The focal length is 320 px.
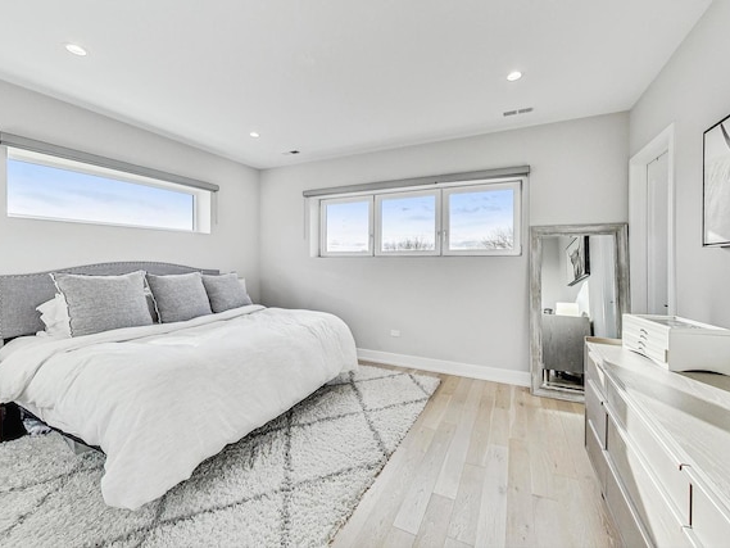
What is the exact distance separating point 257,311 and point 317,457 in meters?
1.73

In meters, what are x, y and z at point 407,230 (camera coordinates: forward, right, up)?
(3.74, 0.49, 0.50)

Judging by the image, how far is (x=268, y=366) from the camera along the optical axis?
2.15m

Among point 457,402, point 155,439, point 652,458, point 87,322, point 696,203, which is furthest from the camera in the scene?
point 457,402

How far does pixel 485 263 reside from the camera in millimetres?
3300

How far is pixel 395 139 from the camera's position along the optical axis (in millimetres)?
3445

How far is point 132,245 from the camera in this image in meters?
3.12

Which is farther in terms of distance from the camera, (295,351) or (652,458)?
(295,351)

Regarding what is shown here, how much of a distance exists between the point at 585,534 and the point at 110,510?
2.18 meters

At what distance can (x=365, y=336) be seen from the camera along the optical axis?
12.8ft

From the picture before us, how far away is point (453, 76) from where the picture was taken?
2.26 metres

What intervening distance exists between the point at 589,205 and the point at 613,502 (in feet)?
7.93

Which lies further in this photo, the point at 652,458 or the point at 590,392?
the point at 590,392

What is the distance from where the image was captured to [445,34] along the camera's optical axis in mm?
1834

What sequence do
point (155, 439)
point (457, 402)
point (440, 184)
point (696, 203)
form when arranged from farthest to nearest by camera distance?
point (440, 184) > point (457, 402) > point (696, 203) > point (155, 439)

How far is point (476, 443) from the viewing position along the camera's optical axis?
2.16 metres

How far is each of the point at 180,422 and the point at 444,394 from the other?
7.04 feet

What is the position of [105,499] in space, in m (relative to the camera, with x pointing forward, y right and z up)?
(1.37, -1.10, -0.96)

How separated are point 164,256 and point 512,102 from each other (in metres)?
3.58

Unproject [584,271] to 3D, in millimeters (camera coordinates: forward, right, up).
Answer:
(2930, 1970, 25)

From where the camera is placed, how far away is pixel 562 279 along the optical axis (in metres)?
3.00

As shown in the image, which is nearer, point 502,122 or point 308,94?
point 308,94

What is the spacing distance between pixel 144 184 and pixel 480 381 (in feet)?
13.1
